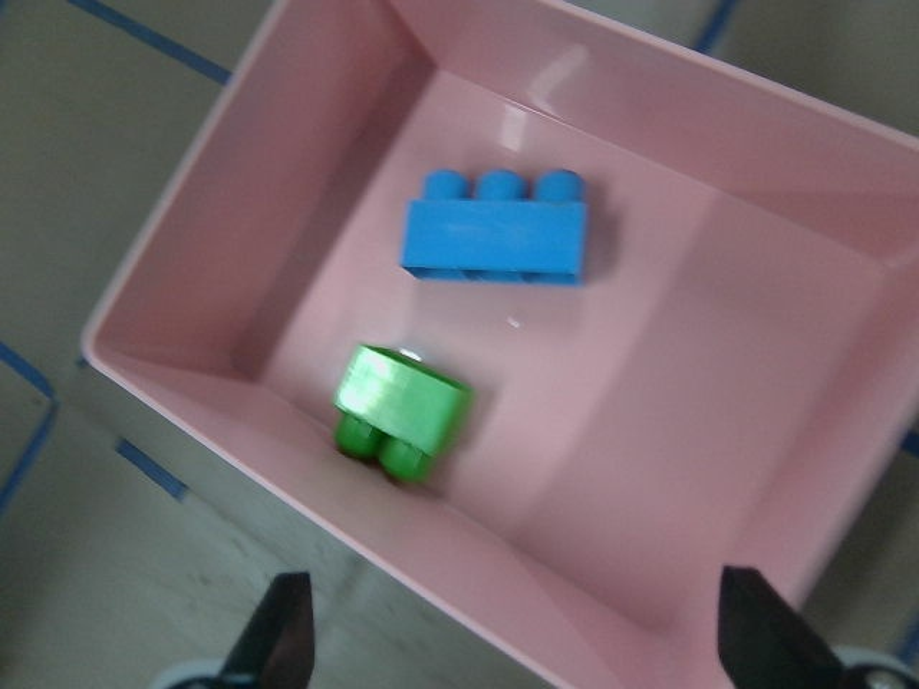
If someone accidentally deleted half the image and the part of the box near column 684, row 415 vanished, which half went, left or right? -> Right.
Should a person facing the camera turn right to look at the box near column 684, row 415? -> No.
